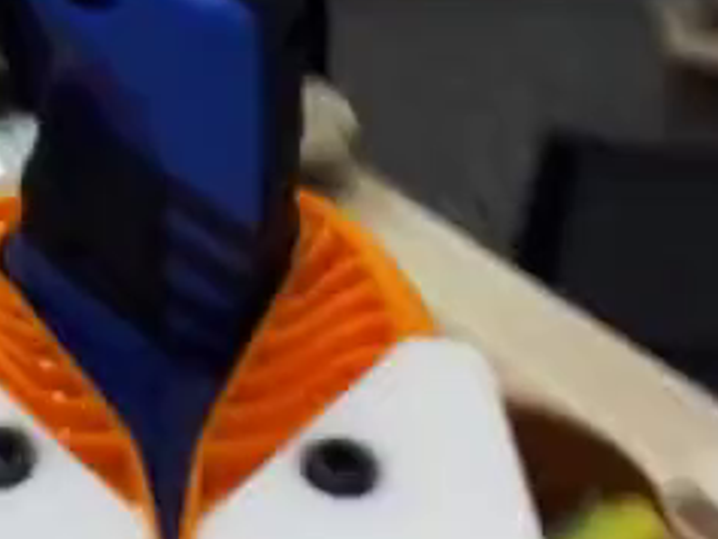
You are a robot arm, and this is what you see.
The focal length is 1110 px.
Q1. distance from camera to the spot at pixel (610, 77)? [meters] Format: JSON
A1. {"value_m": 3.805}

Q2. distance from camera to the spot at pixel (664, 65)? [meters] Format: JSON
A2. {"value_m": 3.509}

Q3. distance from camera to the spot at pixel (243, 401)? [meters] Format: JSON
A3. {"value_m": 0.159}

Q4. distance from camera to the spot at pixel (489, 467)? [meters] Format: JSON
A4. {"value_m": 0.151}

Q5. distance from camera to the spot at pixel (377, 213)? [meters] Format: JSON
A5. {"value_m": 1.044}

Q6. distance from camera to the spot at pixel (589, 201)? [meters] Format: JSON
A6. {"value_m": 1.213}

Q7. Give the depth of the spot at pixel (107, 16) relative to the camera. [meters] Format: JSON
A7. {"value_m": 0.160}

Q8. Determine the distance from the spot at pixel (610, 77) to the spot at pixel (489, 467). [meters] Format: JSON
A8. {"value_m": 3.796}

